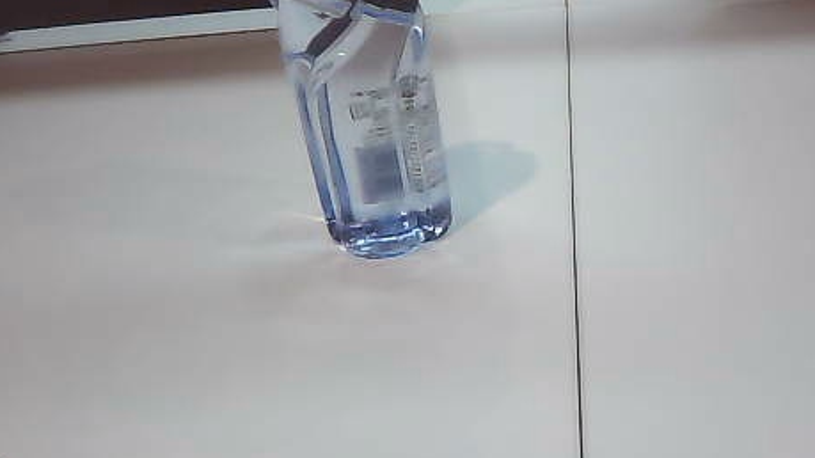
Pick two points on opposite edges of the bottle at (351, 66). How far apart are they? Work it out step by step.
True size ~ 5.7 cm
Endpoints: (289, 74), (426, 57)
Size in the image = sqrt((426 - 289)**2 + (74 - 57)**2) = 138 px
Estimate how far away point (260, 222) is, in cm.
41.8
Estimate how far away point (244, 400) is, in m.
0.309
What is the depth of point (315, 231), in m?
0.405
